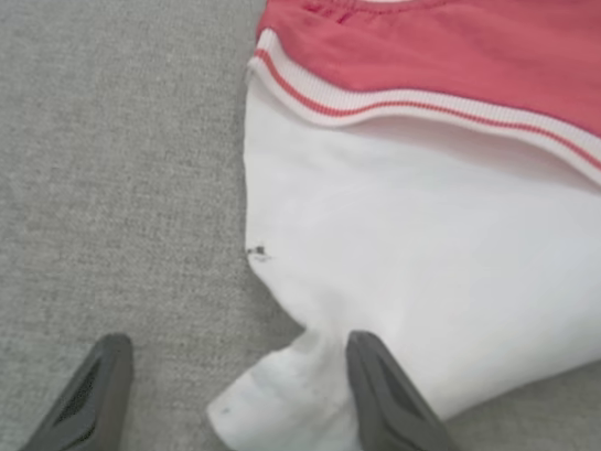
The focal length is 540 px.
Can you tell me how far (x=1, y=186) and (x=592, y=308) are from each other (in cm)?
13.6

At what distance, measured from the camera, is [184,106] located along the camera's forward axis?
0.530 feet

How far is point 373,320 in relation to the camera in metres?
0.117

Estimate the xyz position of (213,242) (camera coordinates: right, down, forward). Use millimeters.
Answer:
(-20, 4, 125)

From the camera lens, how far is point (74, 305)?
0.103m

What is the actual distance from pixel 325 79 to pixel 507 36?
0.069 metres

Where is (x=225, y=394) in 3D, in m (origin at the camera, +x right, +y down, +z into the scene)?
(-0.014, 0.031, 0.095)

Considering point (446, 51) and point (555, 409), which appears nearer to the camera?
point (555, 409)

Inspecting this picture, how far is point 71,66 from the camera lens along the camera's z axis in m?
0.165

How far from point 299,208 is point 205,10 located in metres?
0.116

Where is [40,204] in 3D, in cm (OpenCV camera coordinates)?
(-6.0, -0.5, 12.0)

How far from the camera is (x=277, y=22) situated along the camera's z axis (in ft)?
0.611

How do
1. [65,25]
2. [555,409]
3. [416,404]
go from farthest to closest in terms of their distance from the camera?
[65,25]
[555,409]
[416,404]

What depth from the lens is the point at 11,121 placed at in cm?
13.9

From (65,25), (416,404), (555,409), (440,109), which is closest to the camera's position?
(416,404)

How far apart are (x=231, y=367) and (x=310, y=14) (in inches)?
5.31

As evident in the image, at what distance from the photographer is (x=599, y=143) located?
0.157 metres

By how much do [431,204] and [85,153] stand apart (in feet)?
0.292

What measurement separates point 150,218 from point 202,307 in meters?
0.028

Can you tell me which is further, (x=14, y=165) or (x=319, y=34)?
(x=319, y=34)

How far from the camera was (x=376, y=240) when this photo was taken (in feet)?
0.438

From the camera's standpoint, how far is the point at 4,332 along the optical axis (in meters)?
0.096

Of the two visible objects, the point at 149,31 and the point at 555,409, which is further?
the point at 149,31
